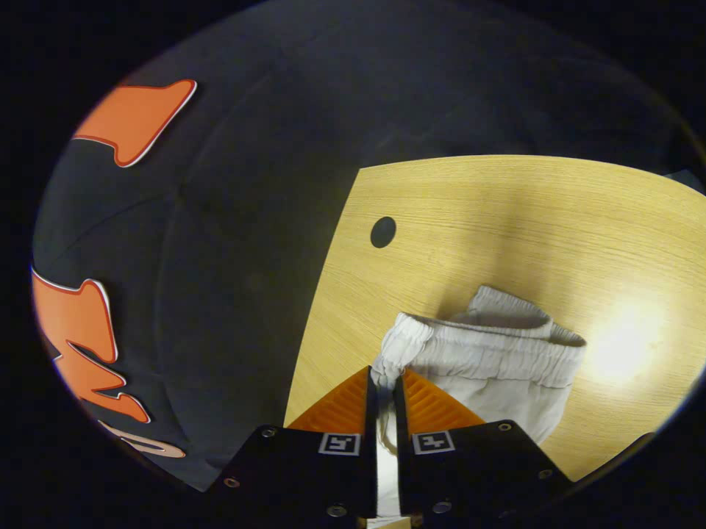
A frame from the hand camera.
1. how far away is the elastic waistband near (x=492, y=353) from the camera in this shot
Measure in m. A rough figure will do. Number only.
0.16
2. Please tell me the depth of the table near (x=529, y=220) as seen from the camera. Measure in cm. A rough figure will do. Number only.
20
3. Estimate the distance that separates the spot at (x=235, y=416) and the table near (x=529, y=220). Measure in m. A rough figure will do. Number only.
0.69
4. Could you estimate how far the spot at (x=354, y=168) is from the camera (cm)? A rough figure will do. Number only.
46
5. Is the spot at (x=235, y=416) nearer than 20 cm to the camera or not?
no
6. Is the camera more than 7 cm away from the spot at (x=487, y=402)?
yes
